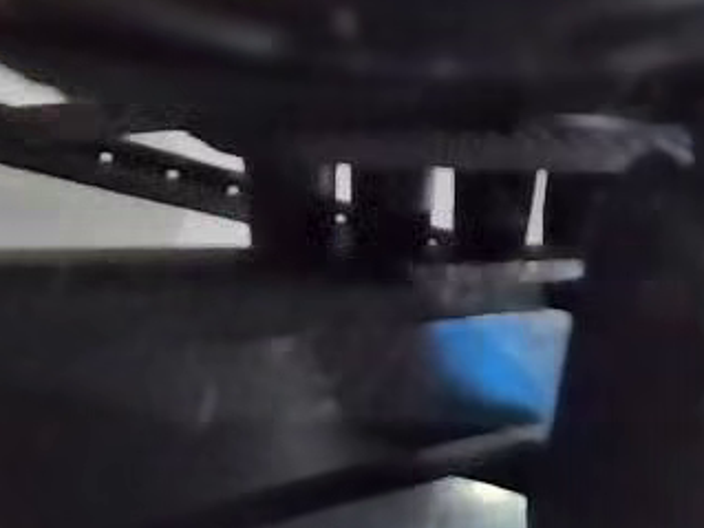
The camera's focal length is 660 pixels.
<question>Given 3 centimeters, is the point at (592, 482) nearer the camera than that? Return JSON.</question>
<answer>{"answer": false}</answer>
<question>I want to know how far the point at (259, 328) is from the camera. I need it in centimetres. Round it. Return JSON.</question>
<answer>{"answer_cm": 7}</answer>
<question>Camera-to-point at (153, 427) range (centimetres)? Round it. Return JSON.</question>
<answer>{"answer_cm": 7}</answer>
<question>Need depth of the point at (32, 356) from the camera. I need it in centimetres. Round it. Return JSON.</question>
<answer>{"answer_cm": 7}</answer>
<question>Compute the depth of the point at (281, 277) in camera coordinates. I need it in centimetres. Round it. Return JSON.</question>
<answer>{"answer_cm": 7}</answer>
